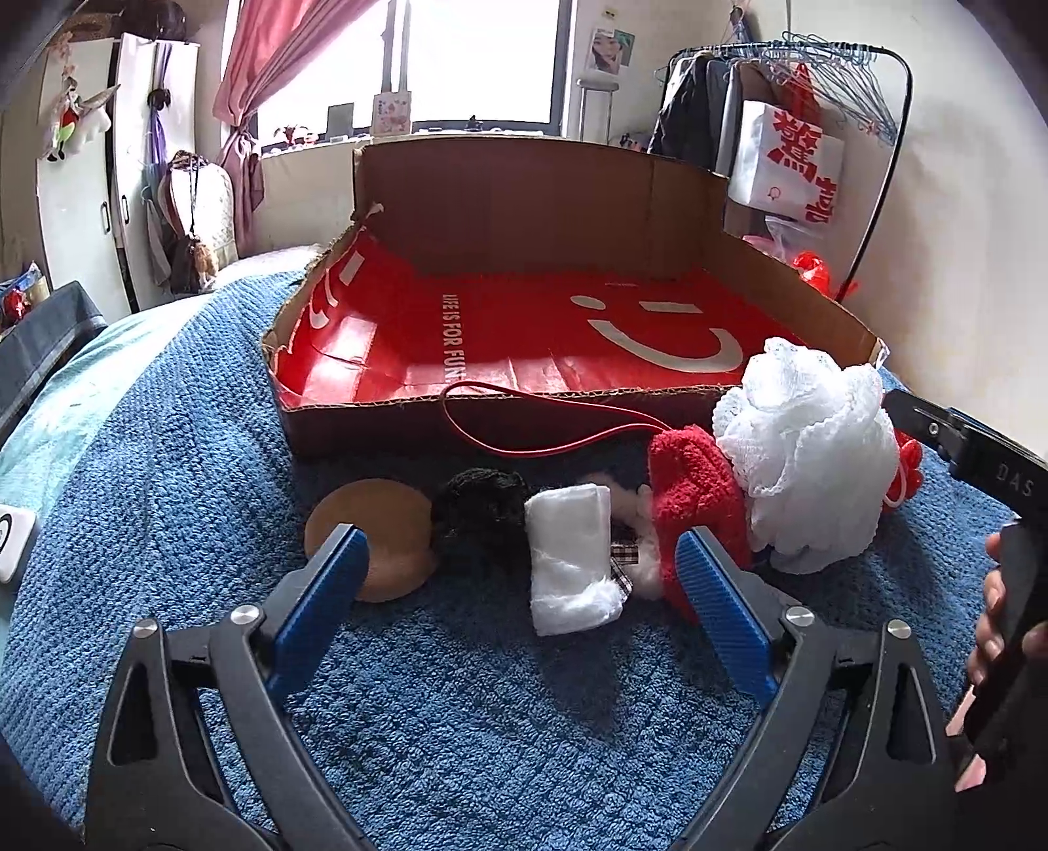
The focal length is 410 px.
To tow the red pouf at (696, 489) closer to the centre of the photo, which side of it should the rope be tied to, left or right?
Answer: left
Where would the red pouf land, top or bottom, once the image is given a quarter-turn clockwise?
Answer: bottom
